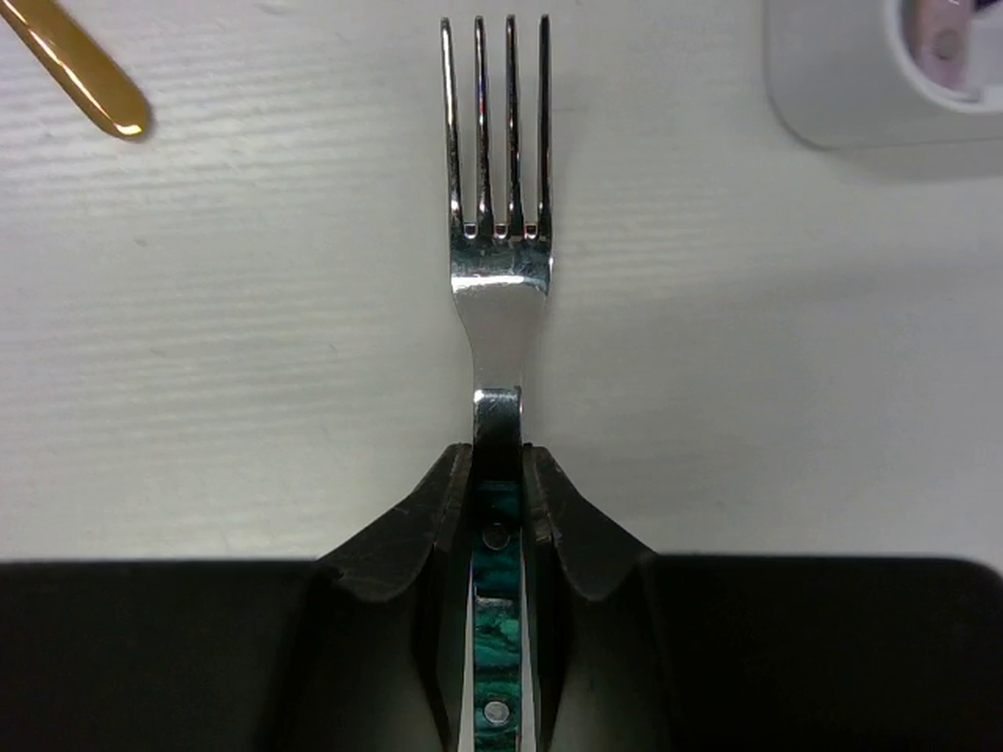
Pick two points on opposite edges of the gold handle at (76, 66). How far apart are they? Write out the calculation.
Real span ~ 1.2 cm
Endpoints: (58, 83), (99, 46)
Span in the image = sqrt((99 - 58)**2 + (83 - 46)**2) = 55 px
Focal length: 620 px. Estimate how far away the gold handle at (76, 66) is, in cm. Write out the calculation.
Distance = focal length * real span / span in the image = 620 * 1.2 / 55 = 13.5 cm
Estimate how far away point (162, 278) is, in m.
0.141
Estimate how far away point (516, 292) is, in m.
0.143
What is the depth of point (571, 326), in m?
0.153
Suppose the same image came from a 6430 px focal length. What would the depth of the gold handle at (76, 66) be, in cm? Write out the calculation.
Distance = focal length * real span / span in the image = 6430 * 1.2 / 55 = 140.3 cm
